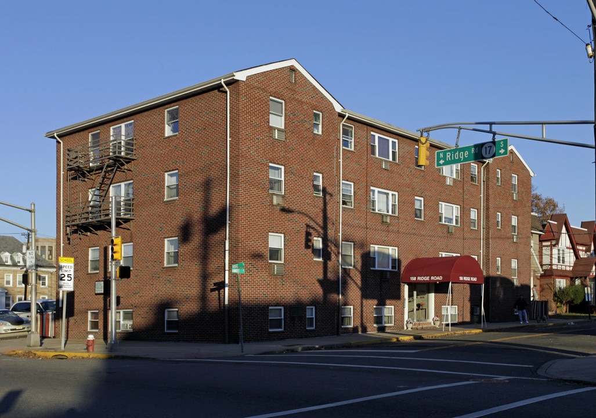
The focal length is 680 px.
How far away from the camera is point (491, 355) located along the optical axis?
21.2 metres

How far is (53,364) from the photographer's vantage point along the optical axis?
19438 mm

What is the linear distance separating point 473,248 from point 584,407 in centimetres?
3139

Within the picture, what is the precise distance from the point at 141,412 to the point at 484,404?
5.68m

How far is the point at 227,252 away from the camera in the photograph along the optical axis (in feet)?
90.1

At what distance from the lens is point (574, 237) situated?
72.2m

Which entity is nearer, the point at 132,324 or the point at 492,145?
the point at 492,145

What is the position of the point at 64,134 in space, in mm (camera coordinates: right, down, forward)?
(-12497, -3954, 36312)

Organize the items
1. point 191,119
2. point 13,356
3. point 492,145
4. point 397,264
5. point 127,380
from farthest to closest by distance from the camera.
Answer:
point 397,264
point 191,119
point 13,356
point 492,145
point 127,380

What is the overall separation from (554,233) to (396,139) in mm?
35254

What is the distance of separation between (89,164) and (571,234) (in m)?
51.0

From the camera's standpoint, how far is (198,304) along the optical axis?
28594 mm

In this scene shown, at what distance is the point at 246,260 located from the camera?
27.5 m

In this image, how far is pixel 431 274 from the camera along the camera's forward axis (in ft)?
111

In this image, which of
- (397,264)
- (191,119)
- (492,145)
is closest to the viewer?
(492,145)

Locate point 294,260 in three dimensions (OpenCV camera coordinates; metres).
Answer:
(-0.15, 2.24, 29.70)

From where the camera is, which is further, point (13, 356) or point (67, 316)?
point (67, 316)

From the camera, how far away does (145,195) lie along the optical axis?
104ft

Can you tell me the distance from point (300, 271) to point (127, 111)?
11351 millimetres

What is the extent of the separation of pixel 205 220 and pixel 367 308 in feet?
32.2

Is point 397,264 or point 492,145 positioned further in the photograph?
point 397,264

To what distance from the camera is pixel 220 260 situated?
91.4 ft

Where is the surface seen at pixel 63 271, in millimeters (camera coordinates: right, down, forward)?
(-8550, 2296, 24781)
